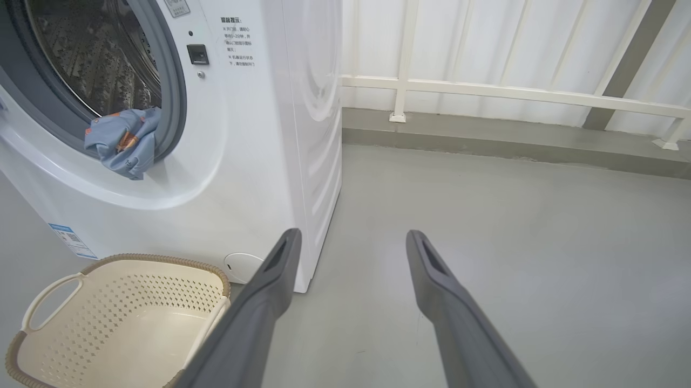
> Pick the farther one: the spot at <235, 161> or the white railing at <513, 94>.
white railing at <513, 94>
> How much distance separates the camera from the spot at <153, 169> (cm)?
41
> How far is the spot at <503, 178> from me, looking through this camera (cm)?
85
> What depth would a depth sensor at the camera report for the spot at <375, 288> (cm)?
54
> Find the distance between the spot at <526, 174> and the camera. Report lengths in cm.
86
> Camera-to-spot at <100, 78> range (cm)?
48
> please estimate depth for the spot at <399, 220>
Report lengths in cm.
69
